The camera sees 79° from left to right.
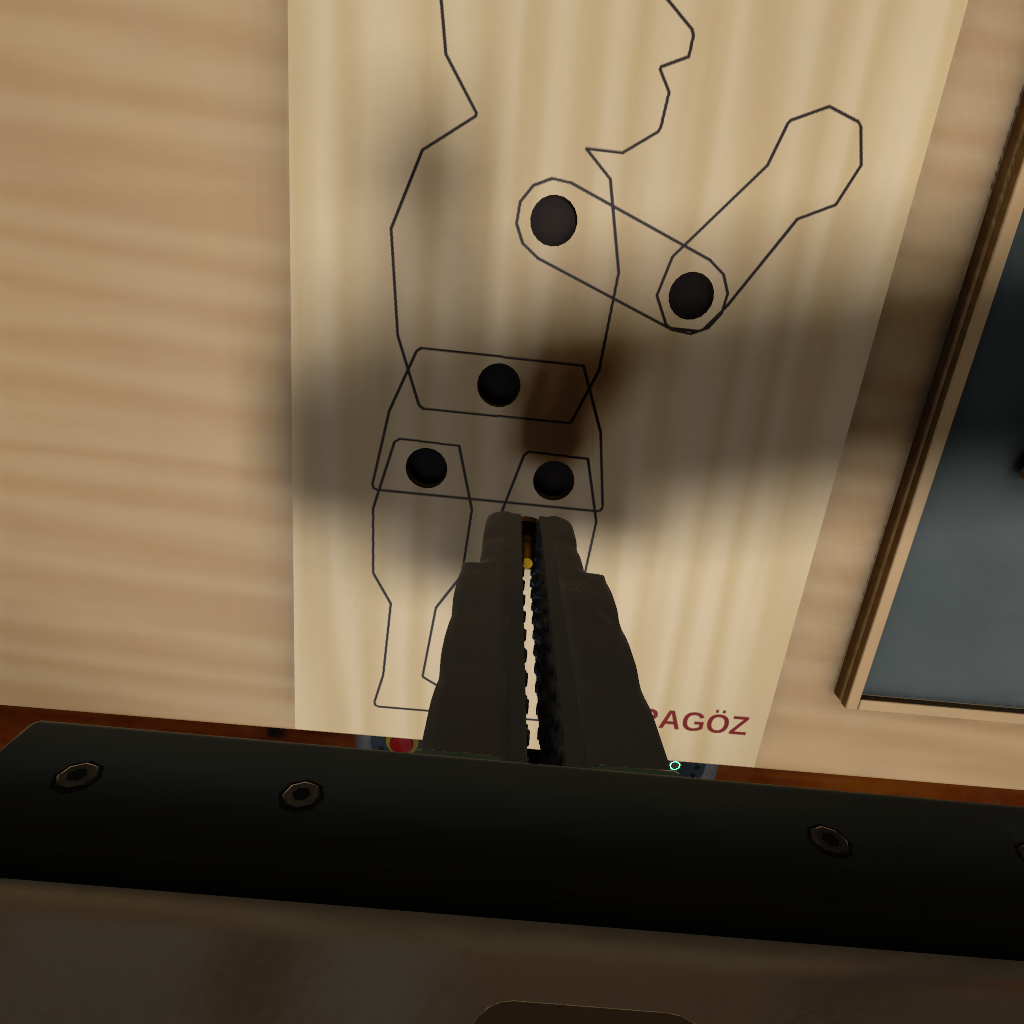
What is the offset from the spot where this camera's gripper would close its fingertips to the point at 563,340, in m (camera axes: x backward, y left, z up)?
(-0.028, -0.015, 0.077)

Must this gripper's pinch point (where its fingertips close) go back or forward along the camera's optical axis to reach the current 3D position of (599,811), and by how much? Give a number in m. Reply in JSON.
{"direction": "back", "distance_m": 0.138}

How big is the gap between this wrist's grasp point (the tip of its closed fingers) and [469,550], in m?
0.06

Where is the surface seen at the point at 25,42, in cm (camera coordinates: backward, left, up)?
(-21.8, 17.1, 16.5)

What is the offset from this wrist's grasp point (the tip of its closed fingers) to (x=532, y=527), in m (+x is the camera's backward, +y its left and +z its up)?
(-0.002, -0.002, 0.007)

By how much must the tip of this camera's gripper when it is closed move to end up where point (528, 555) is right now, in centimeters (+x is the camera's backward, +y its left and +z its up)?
(1.3, 0.0, -0.2)

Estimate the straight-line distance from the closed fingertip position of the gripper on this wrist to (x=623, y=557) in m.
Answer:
0.07

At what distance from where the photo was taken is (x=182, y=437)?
263 millimetres

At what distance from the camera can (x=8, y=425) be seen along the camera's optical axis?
0.26 m

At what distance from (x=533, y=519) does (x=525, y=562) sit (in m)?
0.02

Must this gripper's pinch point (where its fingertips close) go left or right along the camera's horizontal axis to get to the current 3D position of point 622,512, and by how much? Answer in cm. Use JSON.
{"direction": "right", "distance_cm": 4.1}

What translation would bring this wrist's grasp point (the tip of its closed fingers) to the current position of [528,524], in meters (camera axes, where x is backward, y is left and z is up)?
(-0.002, -0.001, 0.008)

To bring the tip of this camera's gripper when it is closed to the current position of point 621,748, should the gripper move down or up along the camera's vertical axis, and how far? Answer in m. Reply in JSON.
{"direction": "down", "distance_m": 0.025}

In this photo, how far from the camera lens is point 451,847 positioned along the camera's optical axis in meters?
0.06

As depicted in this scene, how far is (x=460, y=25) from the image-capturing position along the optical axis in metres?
0.20

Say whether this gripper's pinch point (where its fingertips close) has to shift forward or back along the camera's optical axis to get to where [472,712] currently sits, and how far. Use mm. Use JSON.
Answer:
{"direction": "back", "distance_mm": 107}

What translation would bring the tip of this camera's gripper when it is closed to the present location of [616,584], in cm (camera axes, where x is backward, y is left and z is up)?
(-6.0, -4.0, -1.9)

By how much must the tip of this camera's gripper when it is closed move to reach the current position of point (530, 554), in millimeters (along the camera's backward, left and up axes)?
(12, -1, -1)
